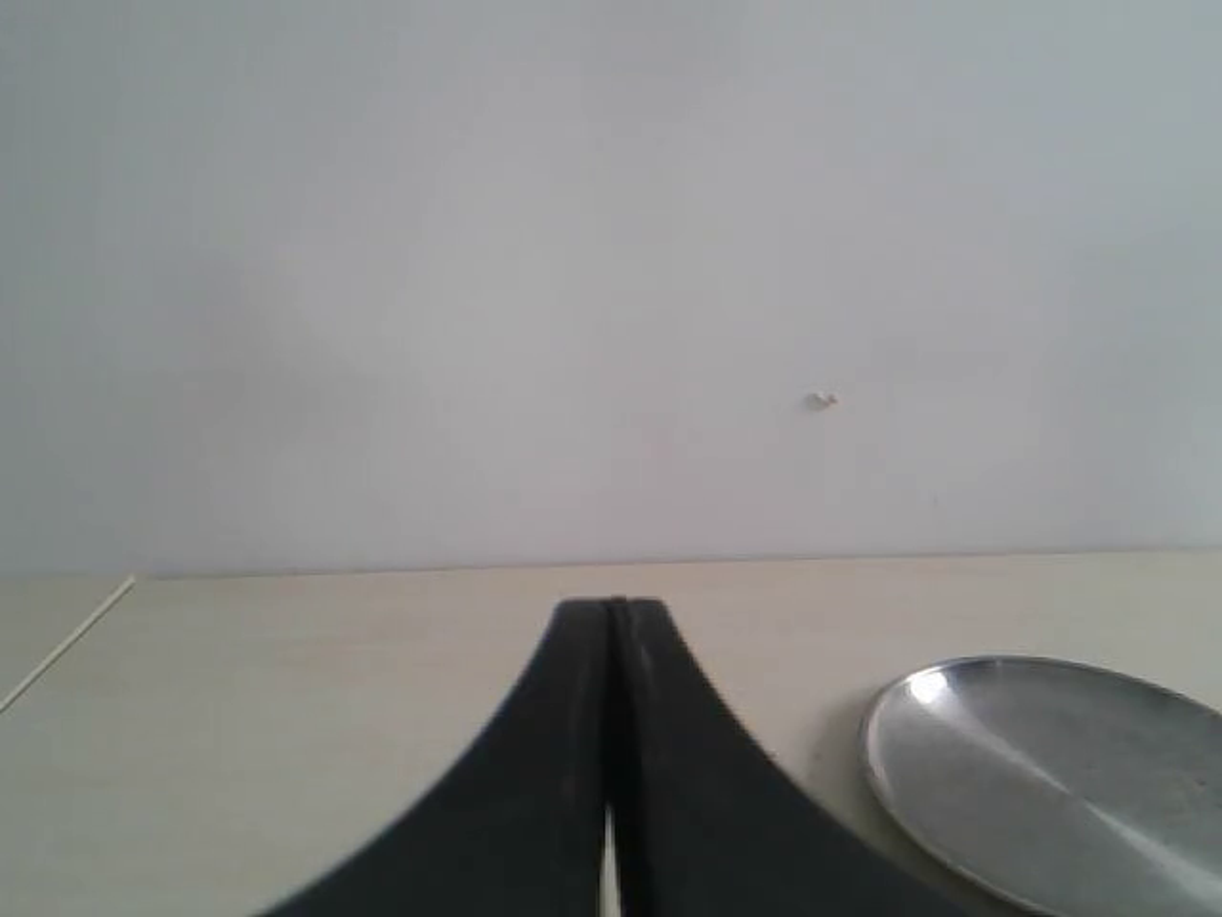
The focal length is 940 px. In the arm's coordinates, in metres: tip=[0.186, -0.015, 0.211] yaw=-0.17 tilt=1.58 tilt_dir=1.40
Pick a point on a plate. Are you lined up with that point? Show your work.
Plate: pixel (1060, 774)
Going straight down, the gripper lands: below the picture
Error right in the picture ≈ 0.209 m
Error up in the picture ≈ 0.270 m
Picture right, in the arm's axes = (cos(yaw), sin(yaw)) = (cos(-0.17), sin(-0.17)) = (0.986, -0.169)
Picture up, in the arm's axes = (-sin(yaw), cos(yaw)) = (0.169, 0.986)
Move = error right × picture right + error up × picture up = 0.209 × (0.986, -0.169) + 0.270 × (0.169, 0.986) = (0.252, 0.231) m
Goal = tip + move = (0.186, -0.015) + (0.252, 0.231) = (0.438, 0.216) m
Length of the move = √(0.252² + 0.231²) = 0.342 m
Lined up (within 0.02 m)? 0.342 ≥ 0.02, so no
